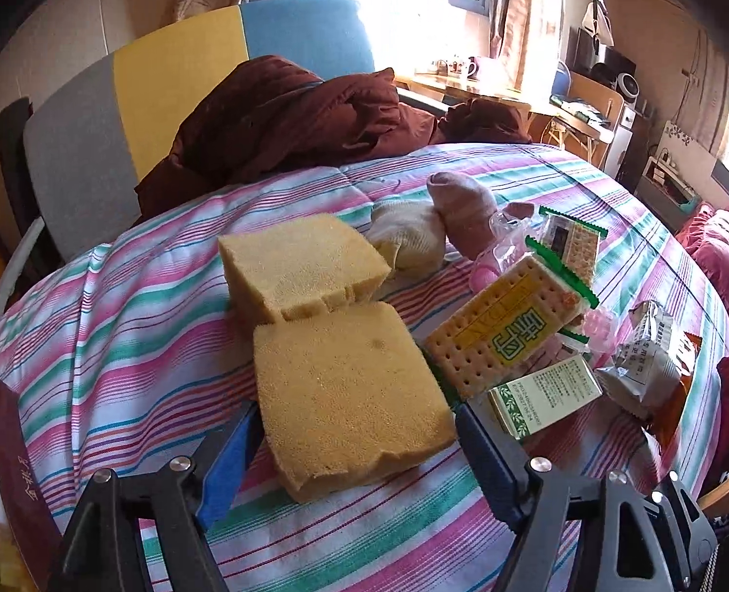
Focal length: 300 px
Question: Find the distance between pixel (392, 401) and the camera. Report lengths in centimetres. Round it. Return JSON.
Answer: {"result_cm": 11}

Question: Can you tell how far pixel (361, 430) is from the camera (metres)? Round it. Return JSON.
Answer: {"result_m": 0.10}

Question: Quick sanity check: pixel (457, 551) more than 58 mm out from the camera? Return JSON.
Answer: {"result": true}

